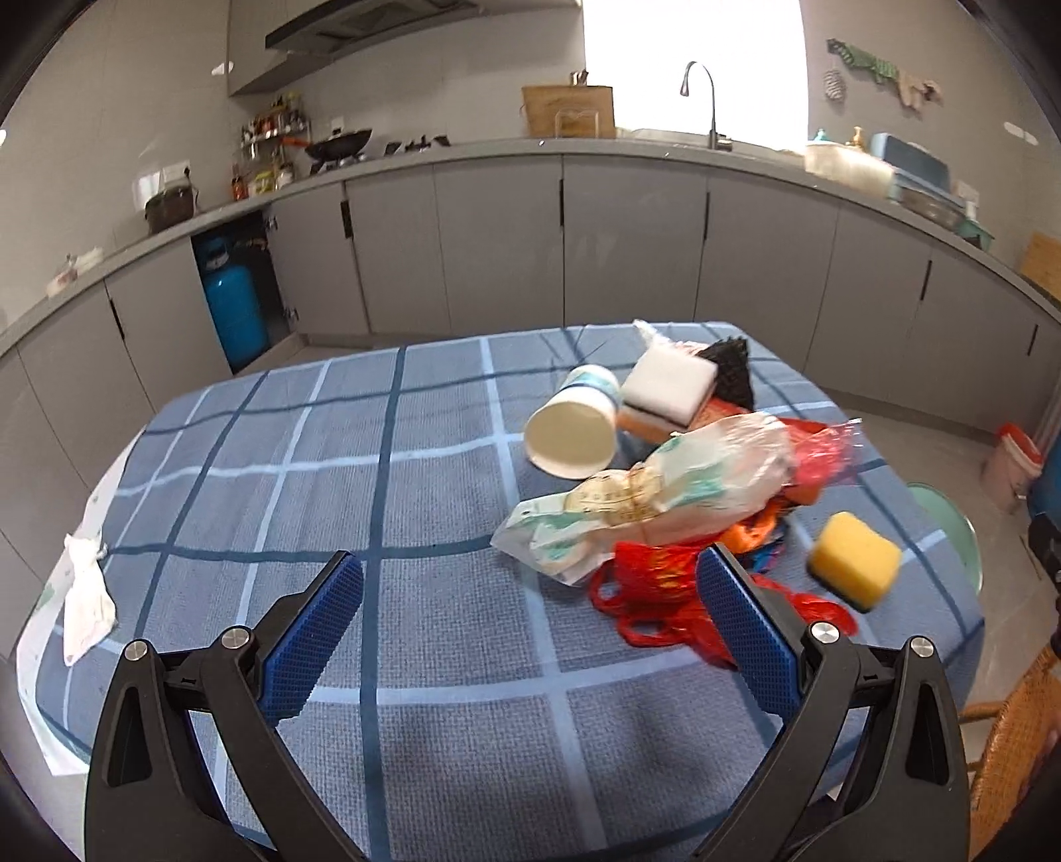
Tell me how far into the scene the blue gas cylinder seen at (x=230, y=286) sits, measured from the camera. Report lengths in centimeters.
Somewhere near 131.3 centimeters.

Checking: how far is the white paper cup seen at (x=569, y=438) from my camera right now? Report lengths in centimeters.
Roughly 29.8 centimeters.

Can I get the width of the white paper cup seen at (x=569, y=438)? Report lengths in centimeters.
Close to 6.0 centimeters.

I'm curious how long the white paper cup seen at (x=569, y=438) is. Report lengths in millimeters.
I'd say 87 millimeters.

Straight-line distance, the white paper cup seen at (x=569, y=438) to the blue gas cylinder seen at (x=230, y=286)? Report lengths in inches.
68.8 inches

